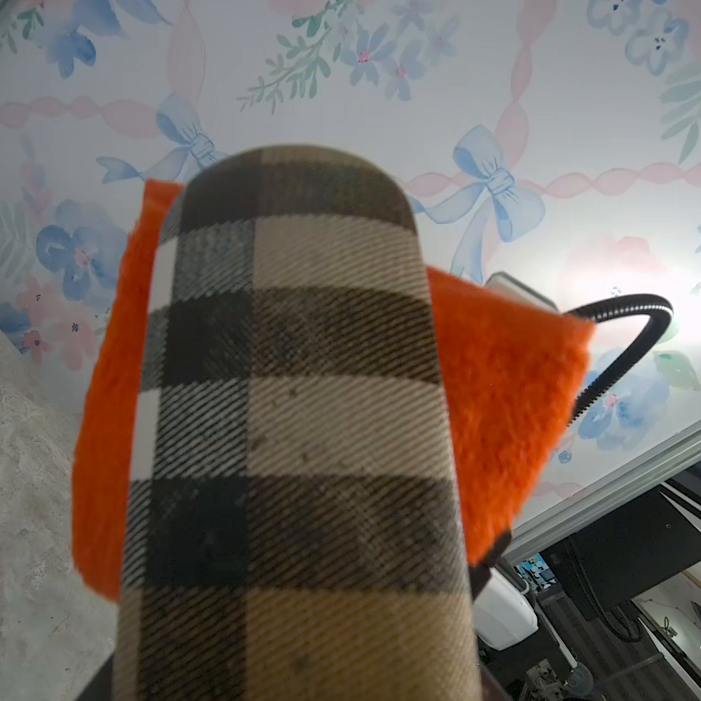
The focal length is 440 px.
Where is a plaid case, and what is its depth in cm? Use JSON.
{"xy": [234, 677], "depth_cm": 6.6}
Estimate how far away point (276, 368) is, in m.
0.080
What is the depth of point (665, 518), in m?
0.755
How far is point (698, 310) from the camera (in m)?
0.609
